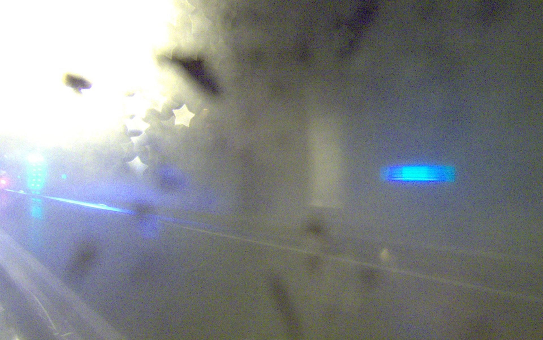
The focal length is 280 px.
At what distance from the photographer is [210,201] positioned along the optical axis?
9.66 m

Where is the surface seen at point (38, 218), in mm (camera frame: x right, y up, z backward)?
(-8568, -1791, -10574)

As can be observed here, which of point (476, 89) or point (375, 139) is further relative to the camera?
point (375, 139)

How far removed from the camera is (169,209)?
11451 millimetres

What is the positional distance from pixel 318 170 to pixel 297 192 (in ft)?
2.54

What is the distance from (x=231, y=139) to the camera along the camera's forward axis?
915 cm

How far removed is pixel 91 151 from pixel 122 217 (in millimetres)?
9507

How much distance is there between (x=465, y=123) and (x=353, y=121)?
2122 mm

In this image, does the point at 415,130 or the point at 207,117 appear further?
the point at 207,117

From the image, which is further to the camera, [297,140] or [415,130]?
[297,140]

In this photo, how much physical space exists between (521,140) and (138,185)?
13.7 meters

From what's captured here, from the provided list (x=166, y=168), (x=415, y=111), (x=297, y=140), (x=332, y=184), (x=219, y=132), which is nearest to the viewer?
(x=415, y=111)

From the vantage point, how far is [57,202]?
677 inches

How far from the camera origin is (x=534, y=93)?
4.45 meters

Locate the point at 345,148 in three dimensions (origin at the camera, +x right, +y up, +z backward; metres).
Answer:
(1.82, 0.47, -6.59)

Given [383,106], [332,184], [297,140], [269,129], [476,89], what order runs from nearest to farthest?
[476,89] → [383,106] → [332,184] → [297,140] → [269,129]

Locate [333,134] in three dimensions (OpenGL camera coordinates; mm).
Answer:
(1590, 806, -6767)

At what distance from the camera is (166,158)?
11950 mm

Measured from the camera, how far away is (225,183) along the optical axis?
929 cm

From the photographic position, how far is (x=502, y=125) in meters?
4.74

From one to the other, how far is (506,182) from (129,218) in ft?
36.1

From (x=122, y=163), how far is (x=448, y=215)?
14.5 m

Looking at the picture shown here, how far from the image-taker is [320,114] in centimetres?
696
